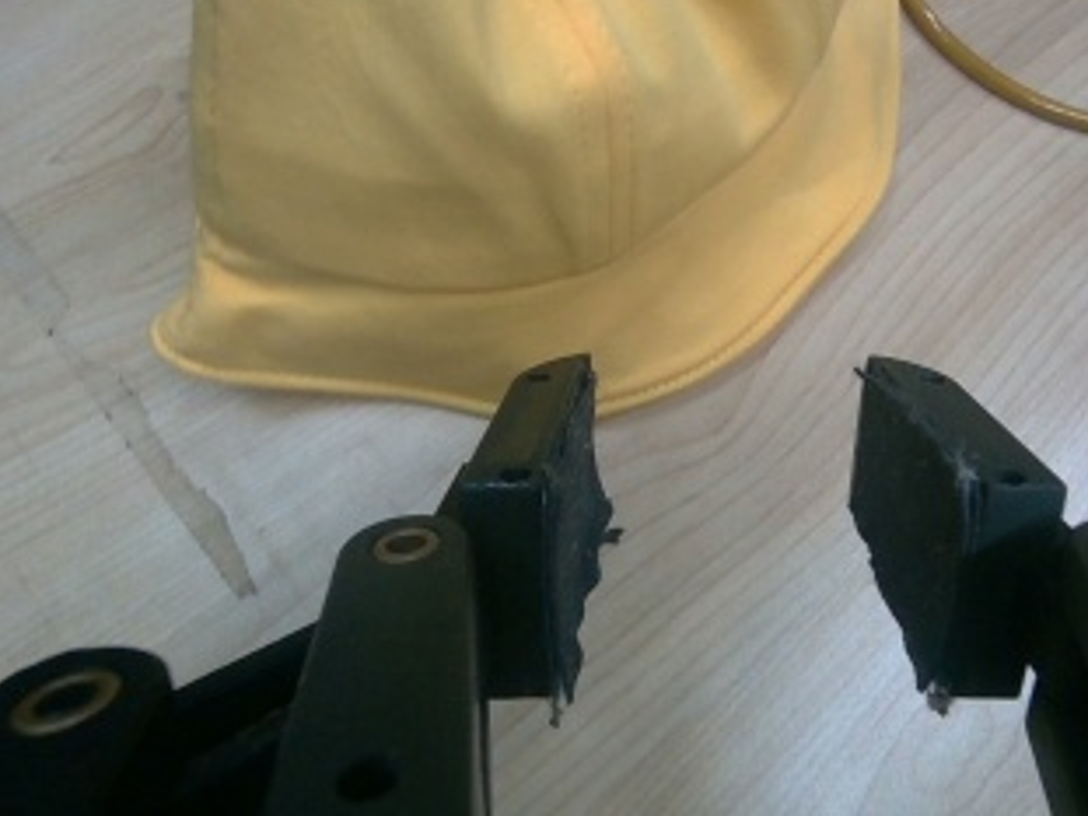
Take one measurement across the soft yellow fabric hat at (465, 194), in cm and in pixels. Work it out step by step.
True span ≈ 16.9 cm
Edge pixels: (197, 194), (879, 194)
Span in the image = 879 - 197 = 682 px
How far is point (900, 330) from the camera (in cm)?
21.3
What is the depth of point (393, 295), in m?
0.168
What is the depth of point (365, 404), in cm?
20.2
